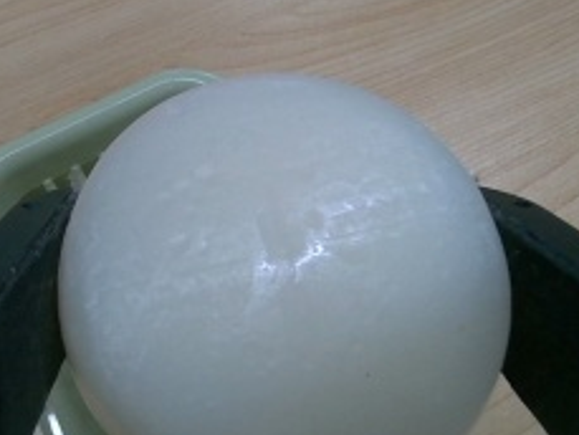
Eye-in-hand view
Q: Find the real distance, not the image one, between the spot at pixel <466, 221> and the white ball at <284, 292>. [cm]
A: 2.8
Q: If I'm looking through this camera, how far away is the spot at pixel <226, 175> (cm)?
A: 7.2
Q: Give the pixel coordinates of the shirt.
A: No shirt in view.
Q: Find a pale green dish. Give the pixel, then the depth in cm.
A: <36, 158>, 14.1 cm
